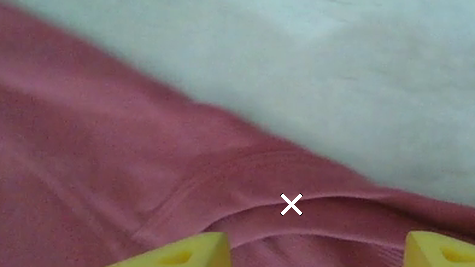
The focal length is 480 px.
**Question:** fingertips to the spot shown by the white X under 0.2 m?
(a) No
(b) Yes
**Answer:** b

